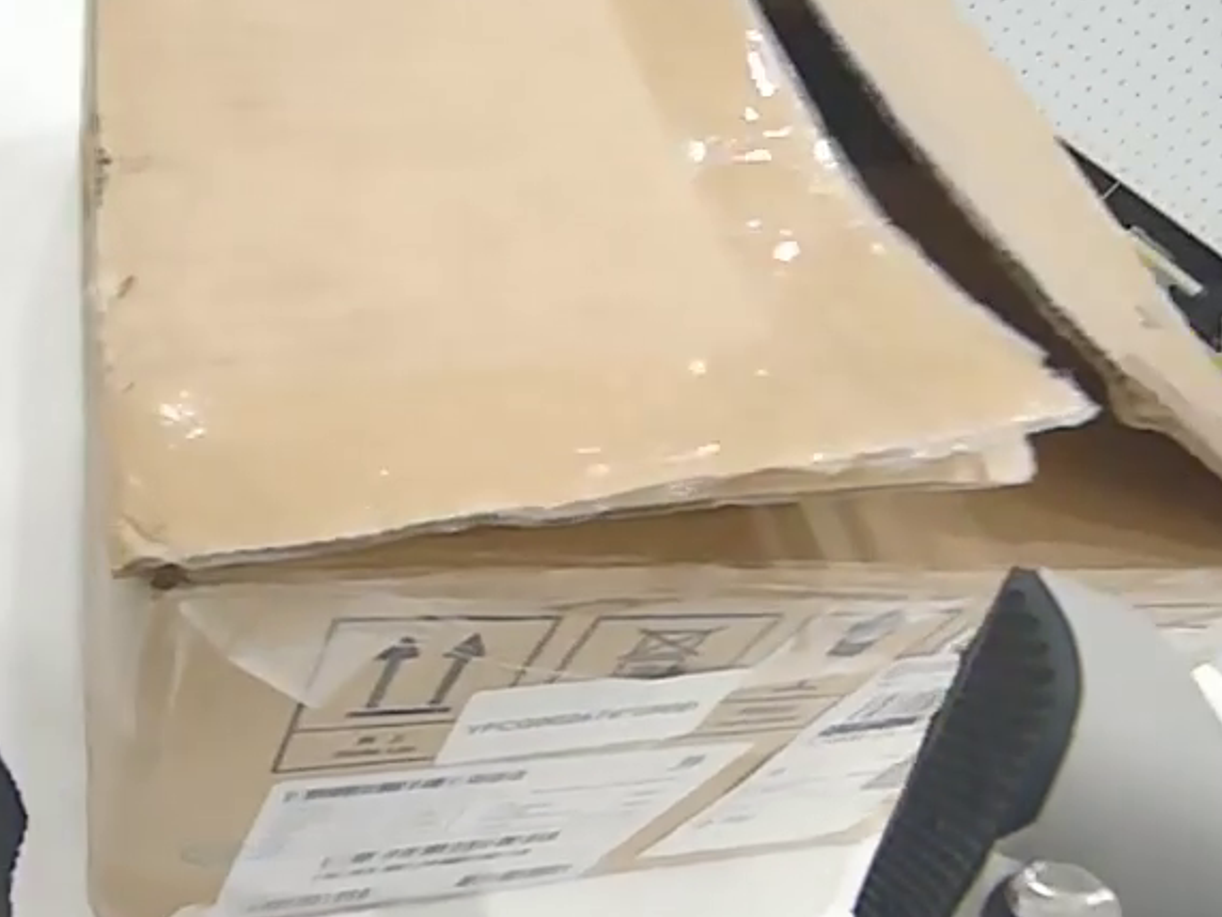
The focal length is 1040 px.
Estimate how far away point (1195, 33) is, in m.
1.824
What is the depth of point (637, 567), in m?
0.147
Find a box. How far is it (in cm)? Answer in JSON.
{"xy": [601, 332], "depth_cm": 14.1}
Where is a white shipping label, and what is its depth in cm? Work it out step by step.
Pixel: (413, 834)
Edges: (240, 854), (669, 807)
Size in the image = sqrt((669 - 240)**2 + (854 - 807)**2) = 432 px
Real size ~ 9.6 cm
Distance = focal length * real size / size in the image = 1040 * 9.6 / 432 = 23.1 cm
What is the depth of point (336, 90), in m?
0.159
